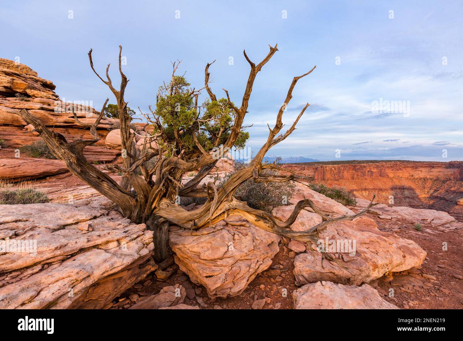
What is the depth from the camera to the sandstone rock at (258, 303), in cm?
480.9
